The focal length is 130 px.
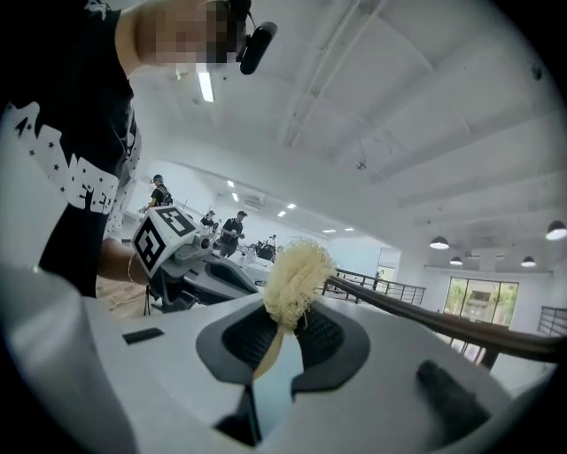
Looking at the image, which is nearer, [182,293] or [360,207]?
[182,293]

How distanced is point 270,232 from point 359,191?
14.387ft

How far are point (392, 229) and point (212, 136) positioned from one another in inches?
232.87

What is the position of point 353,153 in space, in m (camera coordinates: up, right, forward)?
(1.693, 1.560, 2.752)

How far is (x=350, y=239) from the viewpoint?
6215 mm

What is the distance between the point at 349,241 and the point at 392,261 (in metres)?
2.191

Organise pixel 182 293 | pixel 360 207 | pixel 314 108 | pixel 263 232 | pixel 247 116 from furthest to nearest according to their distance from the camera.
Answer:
pixel 263 232 > pixel 360 207 > pixel 247 116 > pixel 314 108 > pixel 182 293

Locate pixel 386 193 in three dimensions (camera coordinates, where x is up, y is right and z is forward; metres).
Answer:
(1.032, 3.230, 3.726)

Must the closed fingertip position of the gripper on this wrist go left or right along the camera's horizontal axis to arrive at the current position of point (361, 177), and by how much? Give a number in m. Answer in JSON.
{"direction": "right", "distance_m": 2.160}

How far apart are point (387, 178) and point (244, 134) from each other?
396.6cm

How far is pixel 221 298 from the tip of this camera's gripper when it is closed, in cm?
9.1

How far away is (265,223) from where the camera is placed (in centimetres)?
645.7

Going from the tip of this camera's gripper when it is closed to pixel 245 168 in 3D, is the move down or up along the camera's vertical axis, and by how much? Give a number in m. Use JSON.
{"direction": "up", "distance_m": 1.344}

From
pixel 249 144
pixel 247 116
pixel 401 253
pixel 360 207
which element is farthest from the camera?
pixel 401 253

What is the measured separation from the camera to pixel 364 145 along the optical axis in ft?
8.191

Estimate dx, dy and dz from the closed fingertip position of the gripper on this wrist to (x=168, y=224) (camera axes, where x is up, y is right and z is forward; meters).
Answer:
(0.054, -0.146, 0.031)

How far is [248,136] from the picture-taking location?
274.7 cm

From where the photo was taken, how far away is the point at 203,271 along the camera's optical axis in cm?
15.8

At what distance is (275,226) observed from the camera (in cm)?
652.2

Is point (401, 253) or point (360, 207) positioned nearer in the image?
point (360, 207)

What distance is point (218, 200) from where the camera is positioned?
5988mm

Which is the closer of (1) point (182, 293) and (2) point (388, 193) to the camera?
(1) point (182, 293)

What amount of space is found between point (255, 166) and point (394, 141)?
310.0 centimetres

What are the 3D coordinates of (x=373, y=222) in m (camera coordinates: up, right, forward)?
(0.095, 2.606, 3.667)

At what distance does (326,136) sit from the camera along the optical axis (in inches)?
101.37

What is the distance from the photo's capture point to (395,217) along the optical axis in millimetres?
3889

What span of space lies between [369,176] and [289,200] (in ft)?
8.170
